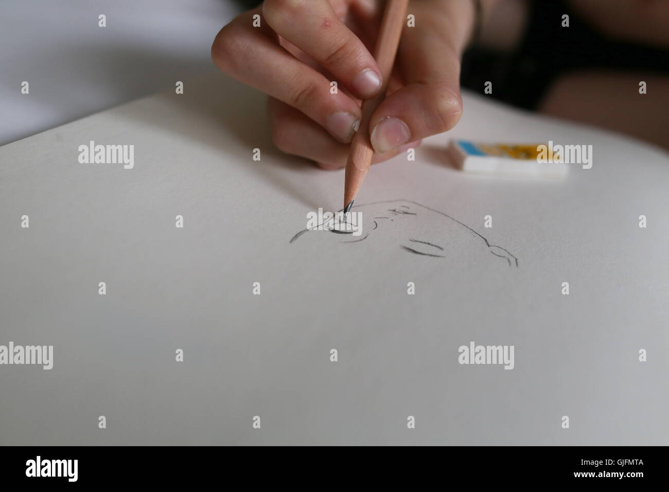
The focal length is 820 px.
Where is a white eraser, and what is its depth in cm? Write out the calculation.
Pixel: (504, 160)
Endpoints: (448, 152), (567, 169)
Size in the image = sqrt((567 - 448)**2 + (169 - 152)**2) = 120 px
Actual size ~ 4.2 cm
Depth = focal length * actual size / size in the image = 820 * 4.2 / 120 = 28.7 cm
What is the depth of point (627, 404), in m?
0.199
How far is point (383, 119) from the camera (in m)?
0.254
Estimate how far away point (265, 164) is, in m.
0.279
